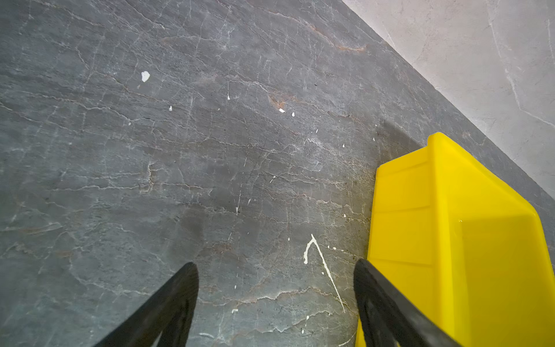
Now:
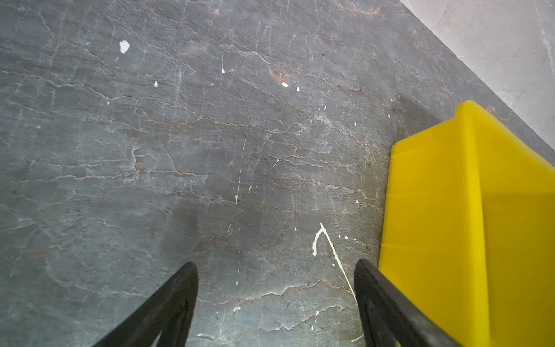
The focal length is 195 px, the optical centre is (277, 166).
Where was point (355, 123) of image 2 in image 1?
[344, 145]
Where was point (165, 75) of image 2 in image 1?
[178, 101]
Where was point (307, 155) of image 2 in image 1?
[300, 172]
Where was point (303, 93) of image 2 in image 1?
[298, 118]
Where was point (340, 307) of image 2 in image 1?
[328, 313]
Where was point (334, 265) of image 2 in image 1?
[323, 273]
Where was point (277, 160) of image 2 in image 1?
[273, 176]
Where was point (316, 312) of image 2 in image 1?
[307, 317]
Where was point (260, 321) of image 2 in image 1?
[255, 323]
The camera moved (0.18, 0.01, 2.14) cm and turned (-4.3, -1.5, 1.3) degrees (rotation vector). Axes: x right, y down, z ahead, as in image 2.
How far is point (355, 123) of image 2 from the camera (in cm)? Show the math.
Same point in image 1: (344, 145)
Lens distortion: small
Corrected for the turn = (344, 145) rotated by (4.3, 1.5, -1.3) degrees = (350, 128)
Disparity in x = 350 - 355 = -5 px, too small to triangulate
Depth by eye ~ 20.9 cm
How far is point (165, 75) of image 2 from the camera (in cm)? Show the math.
Same point in image 1: (178, 101)
Lens distortion: small, but non-square pixels can throw off triangulation
Depth by eye ~ 14.8 cm
